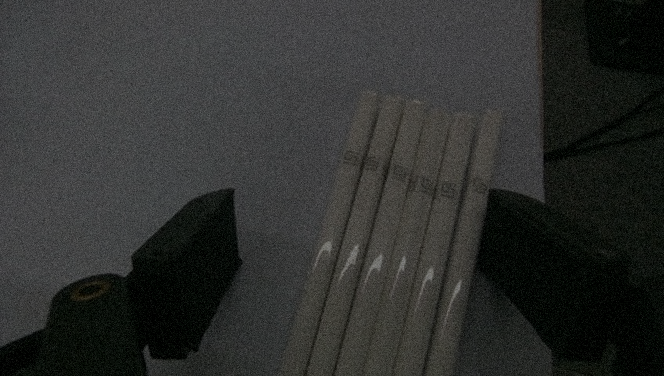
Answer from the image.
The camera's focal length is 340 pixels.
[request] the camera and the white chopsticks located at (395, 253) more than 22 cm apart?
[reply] nope
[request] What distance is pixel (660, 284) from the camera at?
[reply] 5.8 cm
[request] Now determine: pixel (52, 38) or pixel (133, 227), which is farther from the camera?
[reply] pixel (52, 38)
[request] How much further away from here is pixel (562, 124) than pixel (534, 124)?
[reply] 79.2 cm
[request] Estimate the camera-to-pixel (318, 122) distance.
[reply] 12.6 cm
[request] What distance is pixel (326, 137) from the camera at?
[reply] 12.3 cm
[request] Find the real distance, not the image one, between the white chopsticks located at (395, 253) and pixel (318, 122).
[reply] 5.6 cm
